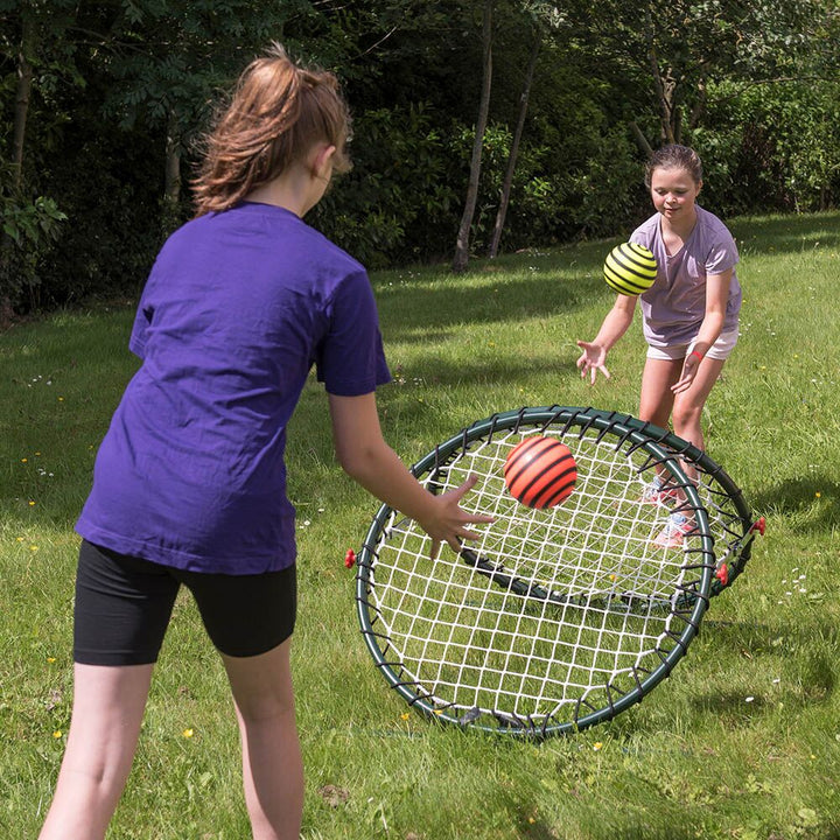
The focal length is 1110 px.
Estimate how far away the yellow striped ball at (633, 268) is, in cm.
472.3
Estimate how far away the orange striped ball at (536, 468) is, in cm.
350.2
